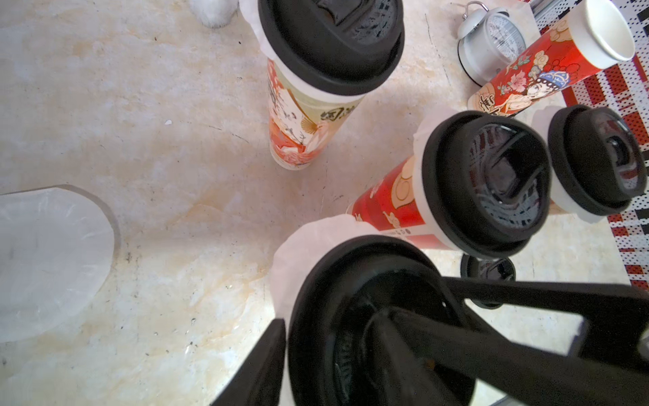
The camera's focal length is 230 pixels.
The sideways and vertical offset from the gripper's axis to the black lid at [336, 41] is 4 mm to the right and 103 mm up.
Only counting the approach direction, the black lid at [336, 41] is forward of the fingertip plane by 70 mm.
